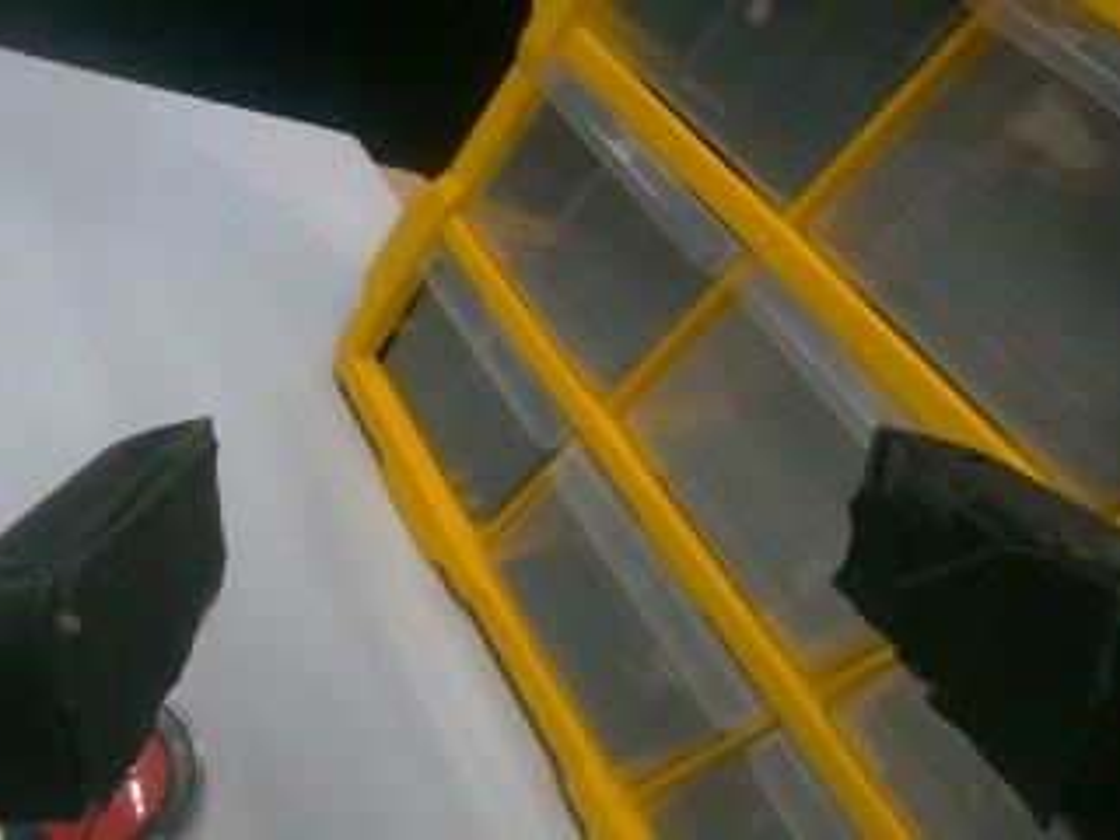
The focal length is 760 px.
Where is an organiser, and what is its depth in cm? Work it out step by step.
Position in the image: (754, 421)
Edge pixels: (707, 535), (885, 399)
Size in the image = sqrt((885 - 707)^2 + (535 - 399)^2) = 224 px
Physical size: about 7.7 cm
Depth = focal length * physical size / size in the image = 760 * 7.7 / 224 = 26.1 cm
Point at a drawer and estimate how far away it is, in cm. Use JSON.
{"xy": [610, 243], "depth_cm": 29.7}
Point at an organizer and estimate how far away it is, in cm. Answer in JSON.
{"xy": [698, 285], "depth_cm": 27.1}
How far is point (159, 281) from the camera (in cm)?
40.0
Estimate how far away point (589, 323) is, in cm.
30.6
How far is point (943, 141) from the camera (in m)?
0.218
